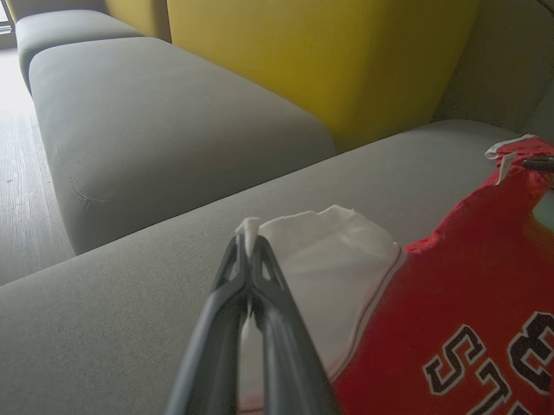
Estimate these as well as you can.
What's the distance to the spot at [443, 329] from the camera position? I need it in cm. approx. 23.6 centimetres
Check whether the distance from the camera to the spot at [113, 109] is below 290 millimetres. nope
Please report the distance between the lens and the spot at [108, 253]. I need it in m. approx. 0.280 metres
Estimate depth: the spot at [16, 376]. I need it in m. approx. 0.187 metres
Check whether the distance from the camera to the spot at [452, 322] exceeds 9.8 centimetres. yep
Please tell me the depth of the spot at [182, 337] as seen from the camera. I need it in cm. approx. 21.8 centimetres
